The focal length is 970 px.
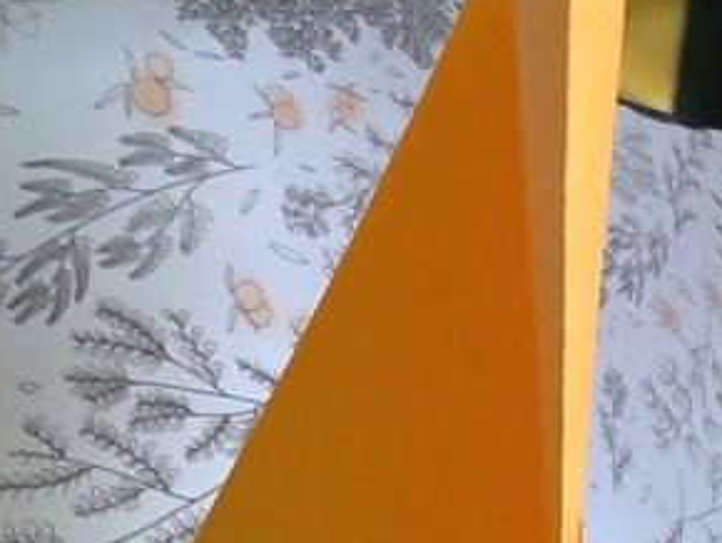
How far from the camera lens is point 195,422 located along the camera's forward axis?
254mm

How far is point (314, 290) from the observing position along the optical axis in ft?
0.979

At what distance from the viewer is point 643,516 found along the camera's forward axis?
378 mm

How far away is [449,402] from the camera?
12.0 cm

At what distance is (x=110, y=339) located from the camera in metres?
0.247

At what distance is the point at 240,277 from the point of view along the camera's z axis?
28.1 cm

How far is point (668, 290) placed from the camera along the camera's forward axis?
45.7 centimetres

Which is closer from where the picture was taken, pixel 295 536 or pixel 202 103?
pixel 295 536

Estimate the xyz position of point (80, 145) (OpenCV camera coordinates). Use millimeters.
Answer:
(-68, -31, 261)

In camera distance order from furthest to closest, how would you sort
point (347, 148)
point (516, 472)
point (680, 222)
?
point (680, 222)
point (347, 148)
point (516, 472)

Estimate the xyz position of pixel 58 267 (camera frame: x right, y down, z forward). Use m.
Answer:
(-0.069, -0.001, 0.244)

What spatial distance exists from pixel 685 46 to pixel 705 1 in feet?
0.036

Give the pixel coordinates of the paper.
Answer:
[434,384]

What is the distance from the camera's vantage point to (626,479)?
37.7cm

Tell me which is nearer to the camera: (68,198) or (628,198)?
(68,198)

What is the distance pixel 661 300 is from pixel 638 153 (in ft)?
0.270

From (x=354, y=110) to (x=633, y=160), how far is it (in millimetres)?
195

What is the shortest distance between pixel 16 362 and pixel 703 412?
0.322 meters
